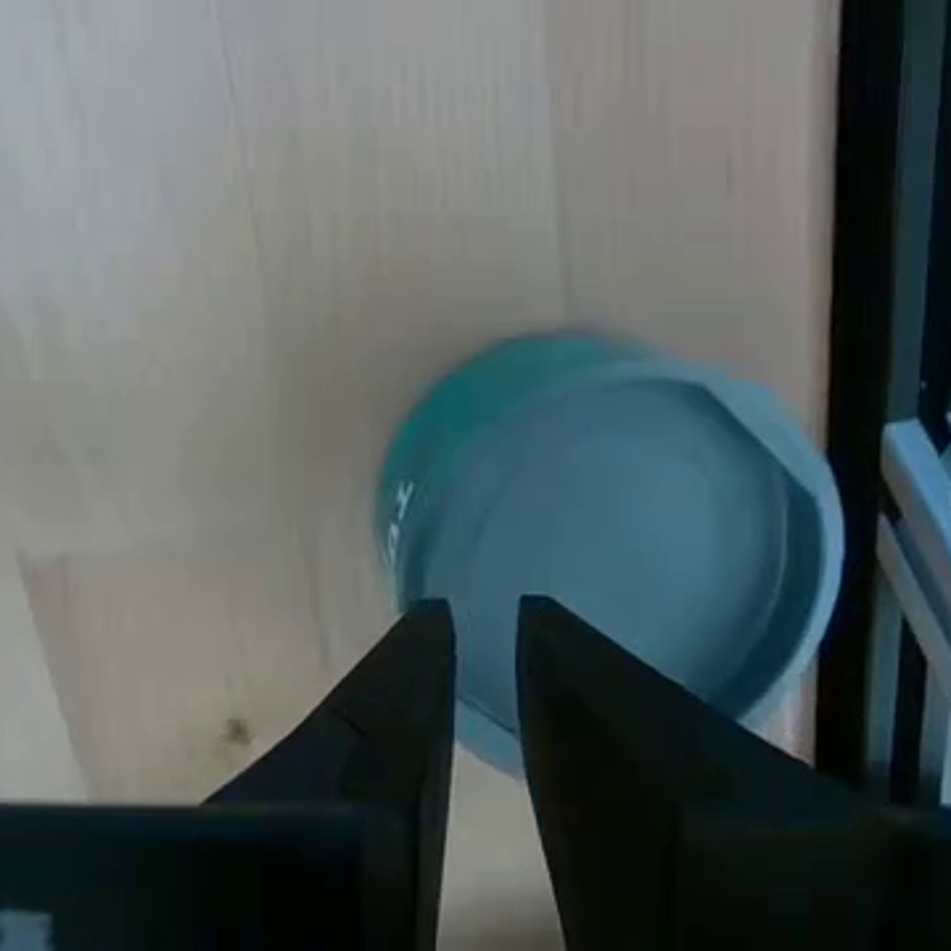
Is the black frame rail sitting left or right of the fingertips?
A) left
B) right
B
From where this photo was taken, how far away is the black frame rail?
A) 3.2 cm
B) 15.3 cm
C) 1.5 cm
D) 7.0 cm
B
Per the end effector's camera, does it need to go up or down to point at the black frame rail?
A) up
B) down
A
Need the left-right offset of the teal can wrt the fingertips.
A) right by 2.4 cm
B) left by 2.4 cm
A
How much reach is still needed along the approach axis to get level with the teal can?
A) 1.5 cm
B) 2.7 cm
B
